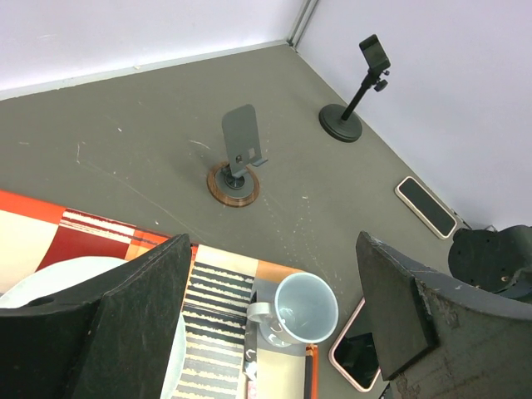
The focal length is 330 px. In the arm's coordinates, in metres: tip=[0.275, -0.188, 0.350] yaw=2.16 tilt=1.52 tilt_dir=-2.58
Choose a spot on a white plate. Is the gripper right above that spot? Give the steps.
White plate: pixel (63, 274)
Going straight down, the gripper lands at: (185, 365)
Offset right in the image ≈ -0.157 m
Offset up in the image ≈ 0.078 m
Image right, in the arm's axes = (cos(yaw), sin(yaw)) = (cos(2.16), sin(2.16)) = (-0.556, 0.831)
Image up, in the arm's axes = (-sin(yaw), cos(yaw)) = (-0.831, -0.556)
Move = offset right × image right + offset up × image up = -0.157 × (-0.556, 0.831) + 0.078 × (-0.831, -0.556) = (0.022, -0.174) m
Goal = tip + move = (0.275, -0.188) + (0.022, -0.174) = (0.297, -0.362) m
Length of the move = √(0.022² + (-0.174)²) = 0.175 m
Lined up (within 0.02 m)? 0.175 ≥ 0.02, so no
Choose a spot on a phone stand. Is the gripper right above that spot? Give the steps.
Phone stand: pixel (233, 187)
Going straight down, the gripper lands at: (185, 365)
Offset right in the image ≈ 0.037 m
Offset up in the image ≈ 0.277 m
Image right, in the arm's axes = (cos(yaw), sin(yaw)) = (cos(2.16), sin(2.16)) = (-0.556, 0.831)
Image up, in the arm's axes = (-sin(yaw), cos(yaw)) = (-0.831, -0.556)
Move = offset right × image right + offset up × image up = 0.037 × (-0.556, 0.831) + 0.277 × (-0.831, -0.556) = (-0.251, -0.123) m
Goal = tip + move = (0.275, -0.188) + (-0.251, -0.123) = (0.024, -0.311) m
Length of the move = √((-0.251)² + (-0.123)²) = 0.280 m
Lined up (within 0.02 m)? 0.280 ≥ 0.02, so no
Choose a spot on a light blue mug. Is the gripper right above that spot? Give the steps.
Light blue mug: pixel (302, 316)
Going straight down, the gripper lands at: (185, 365)
Offset right in the image ≈ 0.145 m
Offset up in the image ≈ 0.066 m
Image right, in the arm's axes = (cos(yaw), sin(yaw)) = (cos(2.16), sin(2.16)) = (-0.556, 0.831)
Image up, in the arm's axes = (-sin(yaw), cos(yaw)) = (-0.831, -0.556)
Move = offset right × image right + offset up × image up = 0.145 × (-0.556, 0.831) + 0.066 × (-0.831, -0.556) = (-0.135, 0.084) m
Goal = tip + move = (0.275, -0.188) + (-0.135, 0.084) = (0.140, -0.104) m
Length of the move = √((-0.135)² + 0.084²) = 0.159 m
Lined up (within 0.02 m)? 0.159 ≥ 0.02, so no
